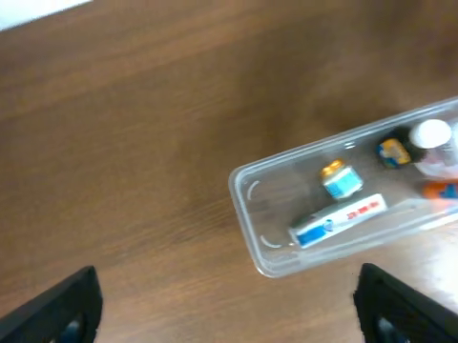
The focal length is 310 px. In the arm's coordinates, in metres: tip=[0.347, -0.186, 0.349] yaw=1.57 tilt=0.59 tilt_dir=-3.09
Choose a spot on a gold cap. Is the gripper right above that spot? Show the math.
Gold cap: at (331, 168)
Where the gripper would land: (240, 229)
Gap right in the image ≈ 0.123 m
Gap up in the image ≈ 0.084 m
Image right, in the arm's axes = (cos(yaw), sin(yaw)) = (cos(1.57), sin(1.57)) = (0.001, 1.000)
Image up, in the arm's axes = (-sin(yaw), cos(yaw)) = (-1.000, 0.001)
Move = gap right × image right + gap up × image up = 0.123 × (0.001, 1.000) + 0.084 × (-1.000, 0.001) = (-0.084, 0.123) m
Goal = tip + move = (0.347, -0.186) + (-0.084, 0.123) = (0.263, -0.063) m
Length of the move = √((-0.084)² + 0.123²) = 0.149 m
Lined up (within 0.02 m)? 0.149 ≥ 0.02, so no
